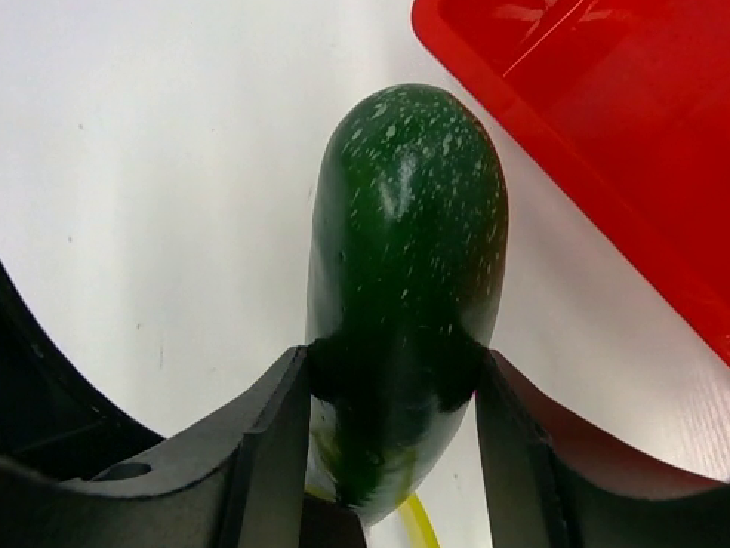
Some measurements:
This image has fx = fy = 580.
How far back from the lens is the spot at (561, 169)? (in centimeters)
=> 21 cm
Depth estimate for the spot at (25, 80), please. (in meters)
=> 0.52 m
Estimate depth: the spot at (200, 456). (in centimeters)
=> 8 cm
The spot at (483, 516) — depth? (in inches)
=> 11 in
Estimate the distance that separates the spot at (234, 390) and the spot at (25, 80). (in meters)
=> 0.36 m
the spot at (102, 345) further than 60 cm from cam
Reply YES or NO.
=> NO
